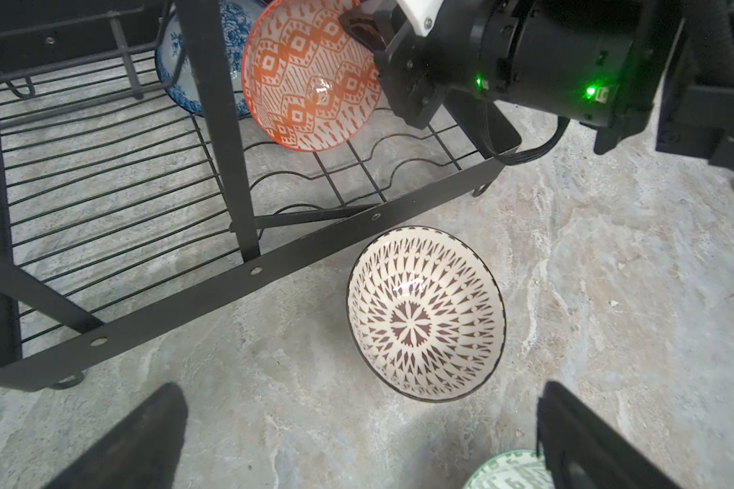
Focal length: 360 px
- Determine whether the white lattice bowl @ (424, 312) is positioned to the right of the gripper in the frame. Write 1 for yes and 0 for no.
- 1
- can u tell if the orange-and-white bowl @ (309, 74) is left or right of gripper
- Left
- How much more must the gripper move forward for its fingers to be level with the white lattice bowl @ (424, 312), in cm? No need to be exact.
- 16 cm
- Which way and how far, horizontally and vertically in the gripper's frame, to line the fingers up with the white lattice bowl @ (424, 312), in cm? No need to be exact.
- 5 cm to the right and 13 cm down
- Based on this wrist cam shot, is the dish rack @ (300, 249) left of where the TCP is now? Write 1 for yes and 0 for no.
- 1
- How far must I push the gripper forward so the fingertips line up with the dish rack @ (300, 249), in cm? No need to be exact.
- 16 cm
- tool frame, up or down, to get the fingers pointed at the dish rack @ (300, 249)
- Down
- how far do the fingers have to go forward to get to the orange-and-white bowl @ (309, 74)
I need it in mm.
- 260 mm
